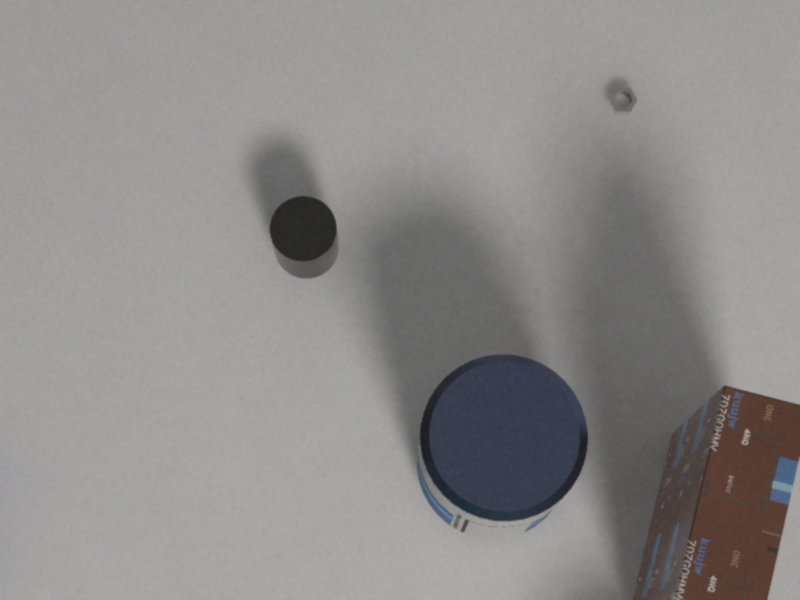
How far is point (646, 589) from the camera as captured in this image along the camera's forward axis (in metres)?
0.937

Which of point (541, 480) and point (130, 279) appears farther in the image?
point (130, 279)

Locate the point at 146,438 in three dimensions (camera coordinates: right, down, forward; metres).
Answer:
(-0.125, 0.068, 1.001)

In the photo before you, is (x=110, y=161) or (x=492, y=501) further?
(x=110, y=161)

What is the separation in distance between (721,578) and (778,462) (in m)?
0.053

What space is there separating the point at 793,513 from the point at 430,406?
0.213 metres

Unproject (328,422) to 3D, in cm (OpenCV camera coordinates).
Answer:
(-3.5, 6.0, 100.3)

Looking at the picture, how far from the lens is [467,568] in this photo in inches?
38.96

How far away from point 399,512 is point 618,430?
0.378 ft

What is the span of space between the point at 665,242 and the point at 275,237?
19.8 cm

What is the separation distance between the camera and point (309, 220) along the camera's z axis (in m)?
0.980

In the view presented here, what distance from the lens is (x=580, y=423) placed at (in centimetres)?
89.4

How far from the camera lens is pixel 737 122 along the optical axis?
1033 millimetres

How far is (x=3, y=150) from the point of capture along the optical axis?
3.374 feet

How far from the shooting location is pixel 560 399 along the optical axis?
2.934 feet

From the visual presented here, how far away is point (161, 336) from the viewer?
3.316ft

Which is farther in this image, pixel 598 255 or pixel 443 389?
pixel 598 255
